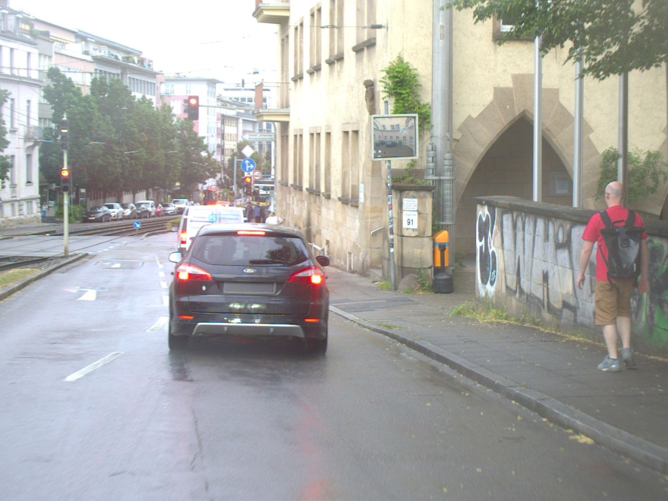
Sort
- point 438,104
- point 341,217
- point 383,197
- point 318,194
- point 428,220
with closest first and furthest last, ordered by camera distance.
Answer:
point 428,220, point 438,104, point 383,197, point 341,217, point 318,194

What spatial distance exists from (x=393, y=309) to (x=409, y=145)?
175 inches

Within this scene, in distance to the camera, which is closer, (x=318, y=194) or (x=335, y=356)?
(x=335, y=356)

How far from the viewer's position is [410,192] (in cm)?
2926

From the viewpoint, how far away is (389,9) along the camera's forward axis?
33903 millimetres

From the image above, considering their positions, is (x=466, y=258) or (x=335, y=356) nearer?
(x=335, y=356)

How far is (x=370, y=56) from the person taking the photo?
115ft

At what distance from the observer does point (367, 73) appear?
35947mm

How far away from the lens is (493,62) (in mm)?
31035

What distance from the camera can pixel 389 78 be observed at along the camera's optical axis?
32.6 m

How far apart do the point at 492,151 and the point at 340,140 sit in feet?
37.6

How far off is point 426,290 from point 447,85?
440cm

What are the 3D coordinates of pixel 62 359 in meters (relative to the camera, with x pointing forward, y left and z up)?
(16.19, 3.06, -1.22)

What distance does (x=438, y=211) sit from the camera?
95.0 ft

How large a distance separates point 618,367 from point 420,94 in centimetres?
1774

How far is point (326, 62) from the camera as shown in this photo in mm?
46217

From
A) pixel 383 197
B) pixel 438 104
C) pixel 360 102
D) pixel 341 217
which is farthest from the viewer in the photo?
pixel 341 217

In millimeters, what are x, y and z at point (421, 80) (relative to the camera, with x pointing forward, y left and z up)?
(30538, -1851, 3570)

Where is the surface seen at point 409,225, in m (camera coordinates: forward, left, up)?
(29.63, -1.56, 0.52)

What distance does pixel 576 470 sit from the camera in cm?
980

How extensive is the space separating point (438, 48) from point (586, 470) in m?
21.8

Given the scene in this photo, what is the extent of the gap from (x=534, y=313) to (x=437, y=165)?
11.5m

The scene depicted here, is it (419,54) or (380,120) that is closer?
(419,54)
